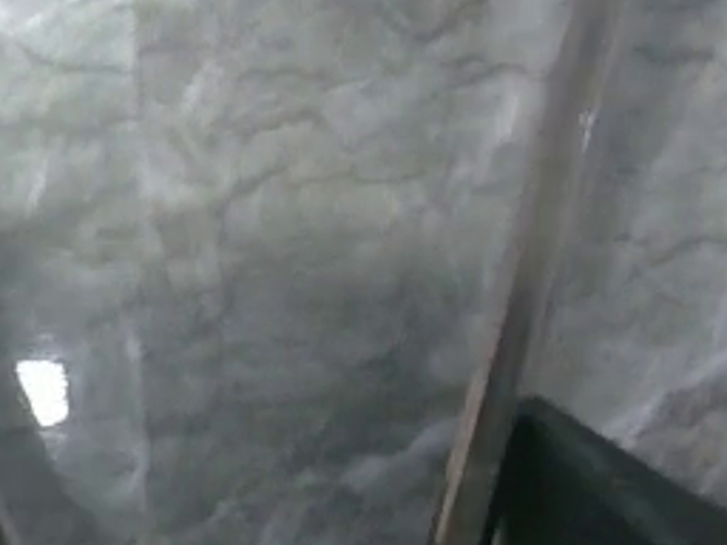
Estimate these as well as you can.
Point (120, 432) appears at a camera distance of 14.9 centimeters.
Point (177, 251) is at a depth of 14.4 centimeters.
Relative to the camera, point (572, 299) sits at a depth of 15.0 centimeters.
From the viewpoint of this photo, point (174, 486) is 15.2 centimeters away.
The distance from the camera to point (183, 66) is 13.9 centimeters.
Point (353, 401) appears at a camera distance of 15.1 centimeters.
